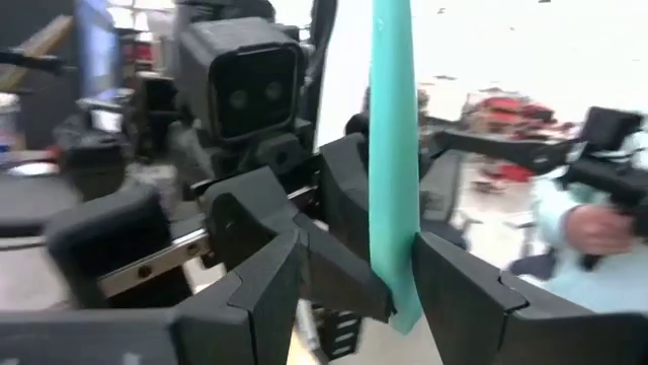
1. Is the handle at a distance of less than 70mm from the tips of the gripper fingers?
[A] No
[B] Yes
B
